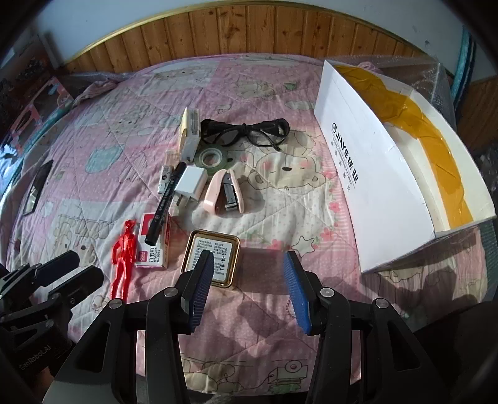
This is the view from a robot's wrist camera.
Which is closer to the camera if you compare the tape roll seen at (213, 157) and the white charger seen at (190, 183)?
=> The white charger.
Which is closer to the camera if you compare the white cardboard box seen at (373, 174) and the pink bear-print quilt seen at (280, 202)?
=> The white cardboard box.
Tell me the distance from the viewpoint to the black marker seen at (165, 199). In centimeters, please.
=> 22.1 centimeters.
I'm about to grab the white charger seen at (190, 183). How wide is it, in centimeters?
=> 3.4 centimeters.
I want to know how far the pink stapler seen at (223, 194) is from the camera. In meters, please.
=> 0.234 meters.
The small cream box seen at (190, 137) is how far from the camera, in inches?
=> 9.3 inches.
